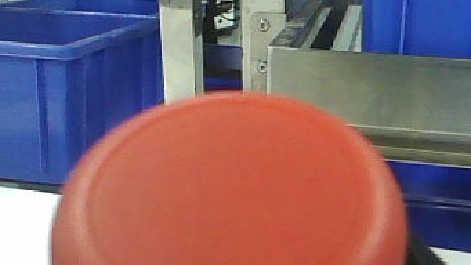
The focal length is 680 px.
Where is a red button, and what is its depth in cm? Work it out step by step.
Location: (231, 232)
Endpoints: (53, 239), (406, 239)
Apparent size = 406 - 53 = 353 px
True size ≈ 3.9 cm
Distance from the camera = focal length * true size / apparent size = 680 * 3.9 / 353 = 7.5 cm
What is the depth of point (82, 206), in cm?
7.7
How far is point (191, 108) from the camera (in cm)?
8.9
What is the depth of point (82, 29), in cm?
109.5
